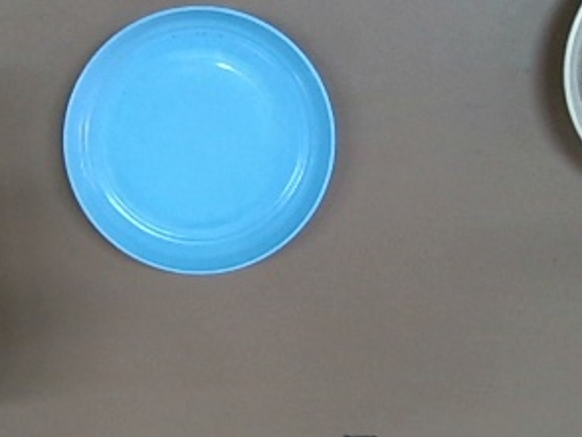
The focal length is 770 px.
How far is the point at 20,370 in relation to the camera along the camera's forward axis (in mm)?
604

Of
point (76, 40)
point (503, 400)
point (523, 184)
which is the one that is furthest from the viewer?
point (503, 400)

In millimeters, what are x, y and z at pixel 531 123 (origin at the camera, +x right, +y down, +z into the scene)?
(180, -74, 616)

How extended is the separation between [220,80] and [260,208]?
0.102 meters

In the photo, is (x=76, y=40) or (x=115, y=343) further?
(x=115, y=343)

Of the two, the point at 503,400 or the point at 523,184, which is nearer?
the point at 523,184

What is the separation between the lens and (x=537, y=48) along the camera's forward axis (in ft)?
1.976

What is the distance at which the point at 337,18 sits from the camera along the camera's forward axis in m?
0.574

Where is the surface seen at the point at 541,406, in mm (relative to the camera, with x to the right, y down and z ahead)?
(200, 152, 675)

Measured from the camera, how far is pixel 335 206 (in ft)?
1.998

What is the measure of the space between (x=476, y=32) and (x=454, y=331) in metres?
0.236

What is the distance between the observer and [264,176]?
58.5cm

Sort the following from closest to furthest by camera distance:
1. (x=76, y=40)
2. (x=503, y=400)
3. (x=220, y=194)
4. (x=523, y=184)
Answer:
(x=76, y=40)
(x=220, y=194)
(x=523, y=184)
(x=503, y=400)

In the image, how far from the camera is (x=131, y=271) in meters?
0.598

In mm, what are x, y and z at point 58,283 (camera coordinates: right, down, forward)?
(-184, 52, 591)

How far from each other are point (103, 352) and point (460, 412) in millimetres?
295

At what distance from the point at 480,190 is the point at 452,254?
54 mm

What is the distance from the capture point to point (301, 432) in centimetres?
65.1

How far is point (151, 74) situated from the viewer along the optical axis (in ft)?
1.813

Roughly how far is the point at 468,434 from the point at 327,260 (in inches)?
7.57

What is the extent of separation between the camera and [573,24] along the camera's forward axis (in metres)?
0.602

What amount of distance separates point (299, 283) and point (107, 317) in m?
0.155
